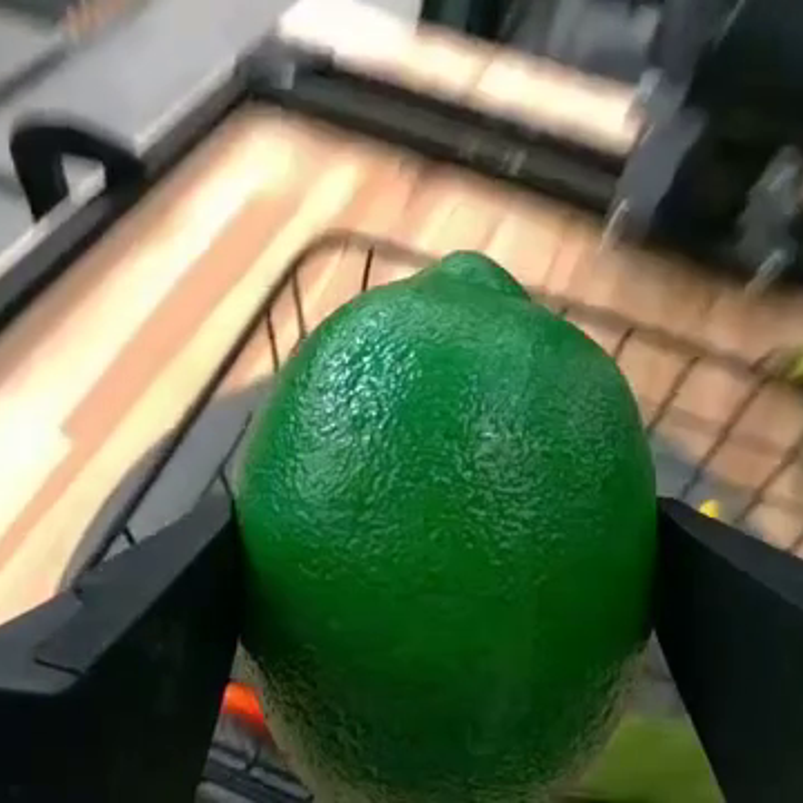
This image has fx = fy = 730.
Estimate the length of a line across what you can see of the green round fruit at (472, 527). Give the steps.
True size ≈ 5.4 cm
Edges: (239, 527), (656, 527)
Size in the image = 656 - 239 = 417 px
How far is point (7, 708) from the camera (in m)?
0.049
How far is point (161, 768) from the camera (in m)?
0.074
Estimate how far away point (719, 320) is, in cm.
47.7
